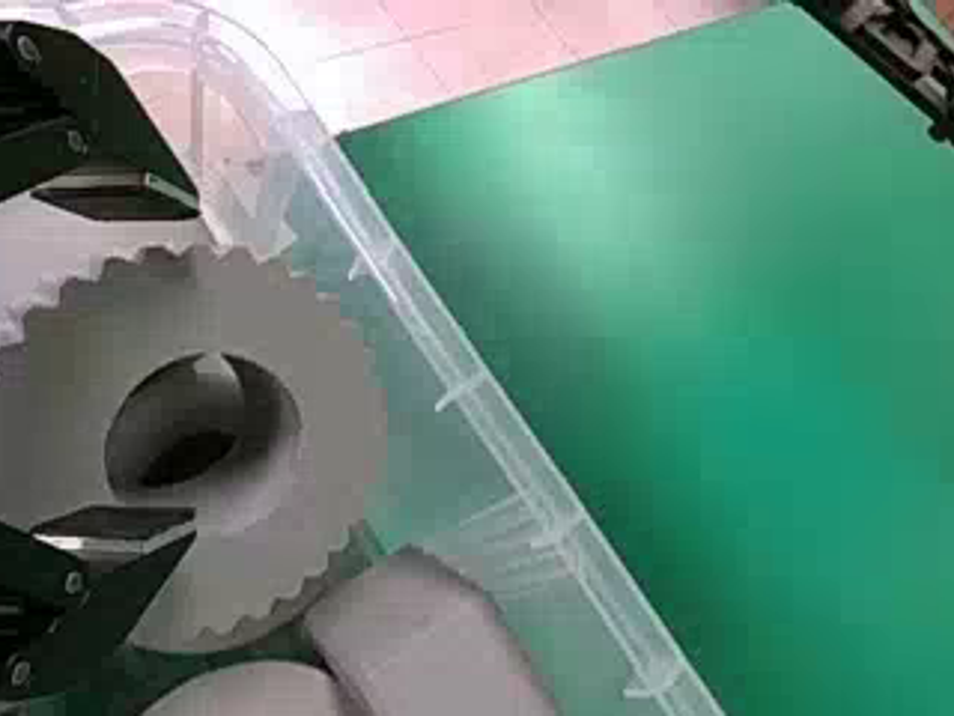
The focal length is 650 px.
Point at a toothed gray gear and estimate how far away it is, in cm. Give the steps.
Location: (162, 305)
Endpoints: (34, 296), (327, 553)
Span in the image = sqrt((327 - 34)^2 + (553 - 296)^2) = 390 px
True span ≈ 10.2 cm
Distance from the camera = focal length * true span / span in the image = 650 * 10.2 / 390 = 17.0 cm
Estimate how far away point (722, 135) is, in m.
0.481
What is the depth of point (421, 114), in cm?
39.3
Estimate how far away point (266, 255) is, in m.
0.241
